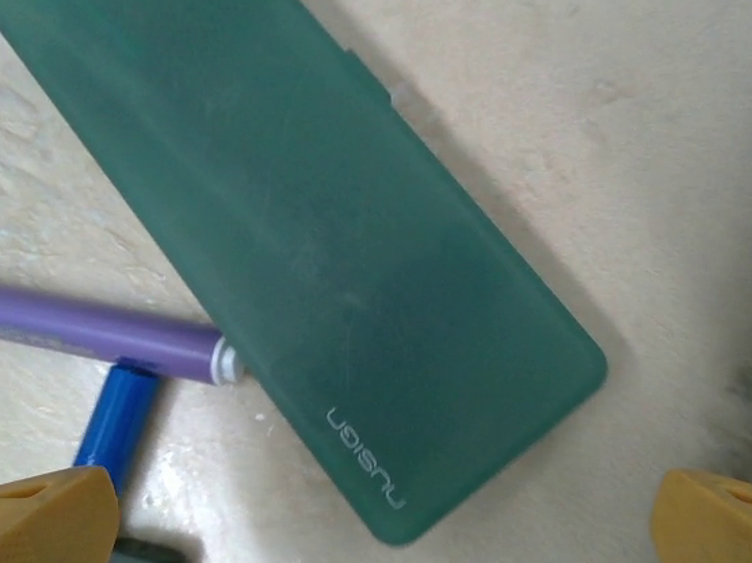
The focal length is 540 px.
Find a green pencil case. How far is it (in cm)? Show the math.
Pixel: (301, 237)
Edges: (176, 270), (391, 103)
Size in pixels = √((391 − 176)² + (270 − 103)²) = 272 px
Physical size ≈ 7.0 cm
Distance from the camera = focal length × physical size ÷ size in pixels = 540 × 7.0 ÷ 272 = 13.9 cm
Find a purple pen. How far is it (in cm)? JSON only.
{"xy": [71, 325], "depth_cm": 14.5}
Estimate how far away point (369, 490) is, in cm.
12.2
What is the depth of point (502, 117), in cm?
15.9
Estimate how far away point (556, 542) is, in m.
0.141
